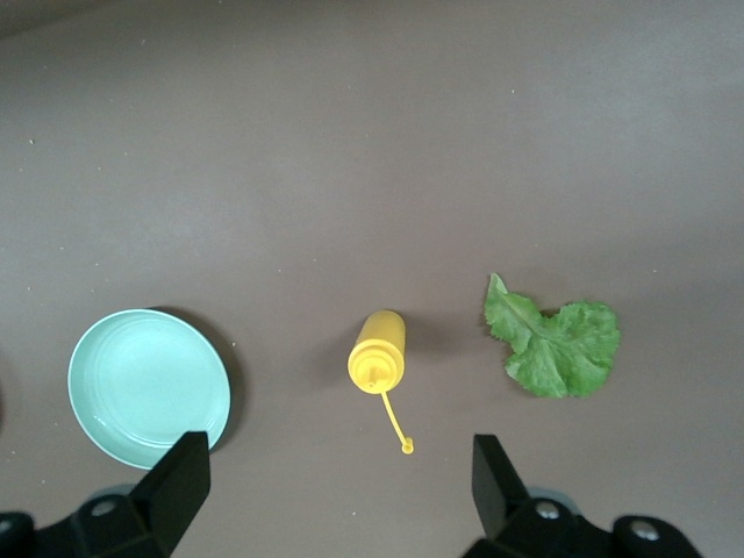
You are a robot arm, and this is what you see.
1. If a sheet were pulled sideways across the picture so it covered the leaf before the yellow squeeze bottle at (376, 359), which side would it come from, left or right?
right
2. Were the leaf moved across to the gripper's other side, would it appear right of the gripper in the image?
no
